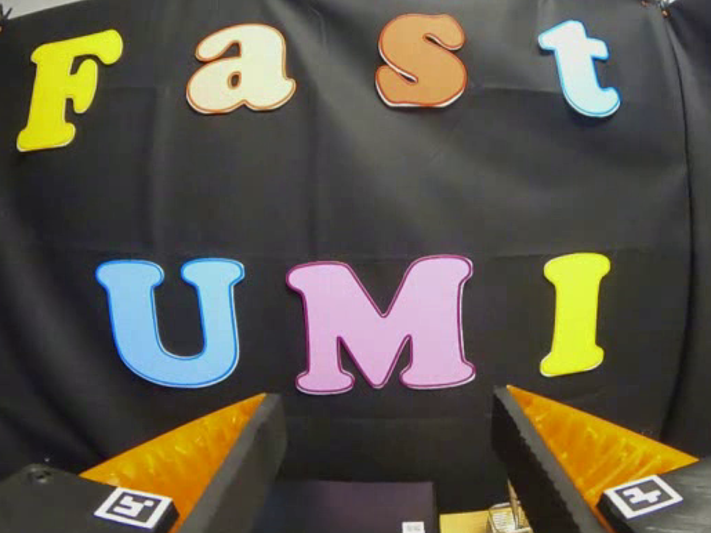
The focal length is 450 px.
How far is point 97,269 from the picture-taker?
2.798ft

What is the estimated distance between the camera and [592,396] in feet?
2.90

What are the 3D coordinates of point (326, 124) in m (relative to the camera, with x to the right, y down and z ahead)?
(-0.062, -0.324, 0.869)

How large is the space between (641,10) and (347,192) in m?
1.07

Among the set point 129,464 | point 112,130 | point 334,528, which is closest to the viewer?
point 129,464

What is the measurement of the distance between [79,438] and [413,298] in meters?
0.87

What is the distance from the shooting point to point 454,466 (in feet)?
2.87

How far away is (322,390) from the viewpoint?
870 mm

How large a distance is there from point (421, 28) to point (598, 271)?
74.5 cm

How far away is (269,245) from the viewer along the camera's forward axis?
2.842ft

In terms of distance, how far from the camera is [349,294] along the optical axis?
86.6 cm

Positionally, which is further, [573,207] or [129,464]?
[573,207]

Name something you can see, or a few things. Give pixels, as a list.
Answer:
- small metal wire holder (510,528)

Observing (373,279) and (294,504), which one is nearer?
(294,504)

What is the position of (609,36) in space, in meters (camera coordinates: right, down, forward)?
(0.666, -0.670, 0.899)

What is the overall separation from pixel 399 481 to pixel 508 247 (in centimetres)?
61.7

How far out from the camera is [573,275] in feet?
2.88

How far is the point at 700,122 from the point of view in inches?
33.91
